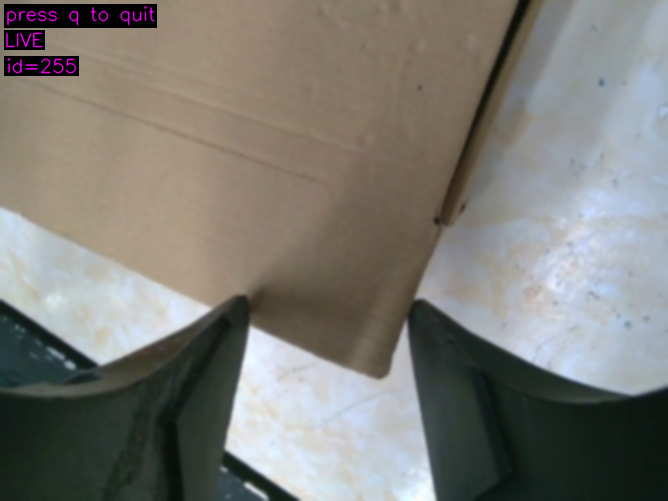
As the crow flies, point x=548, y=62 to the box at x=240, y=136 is 13.5 cm.
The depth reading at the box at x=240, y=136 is 14.2 cm.
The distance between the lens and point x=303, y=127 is 13.6 cm.
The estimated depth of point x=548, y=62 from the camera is 17.4 cm.
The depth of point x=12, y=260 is 33.7 cm.
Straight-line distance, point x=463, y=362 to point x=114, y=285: 28.6 cm.
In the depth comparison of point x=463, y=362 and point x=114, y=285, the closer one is point x=463, y=362.
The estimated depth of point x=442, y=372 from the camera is 10.4 cm.
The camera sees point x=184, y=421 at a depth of 8.3 cm.
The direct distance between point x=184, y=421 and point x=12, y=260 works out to 35.0 cm.
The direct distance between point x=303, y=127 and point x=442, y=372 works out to 8.7 cm.
